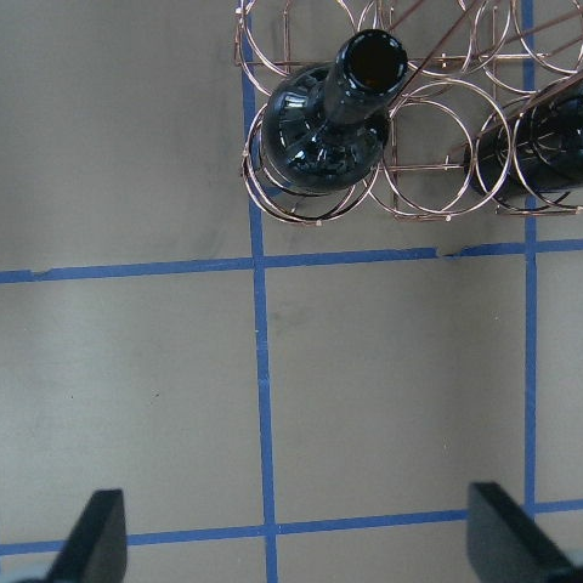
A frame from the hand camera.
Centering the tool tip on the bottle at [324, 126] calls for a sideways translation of 25 mm right.
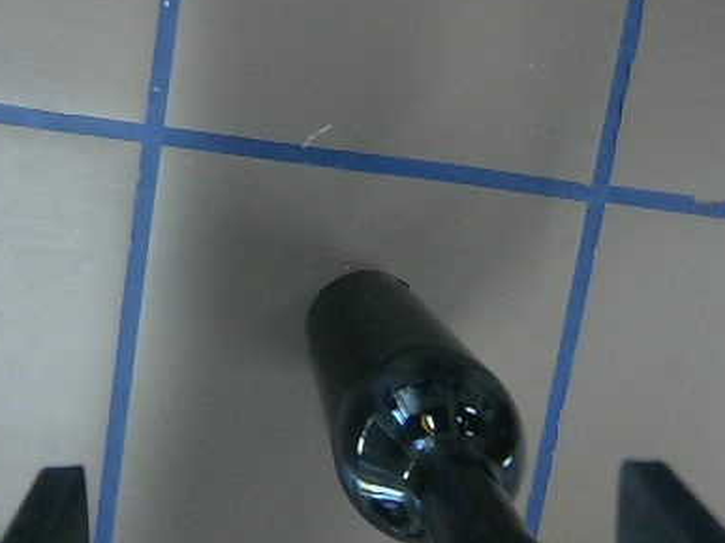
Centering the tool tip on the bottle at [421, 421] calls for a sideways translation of 38 mm right.
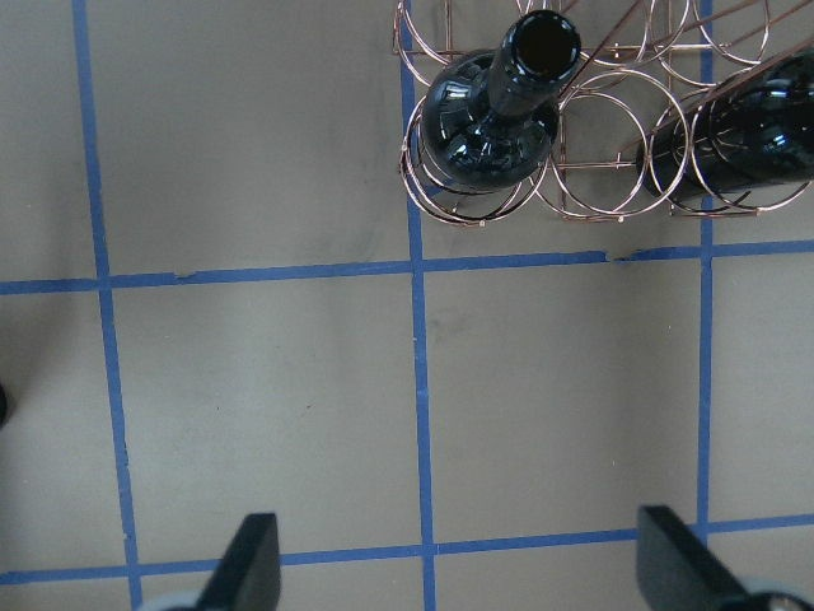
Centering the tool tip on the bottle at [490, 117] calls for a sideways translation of 25 mm right.
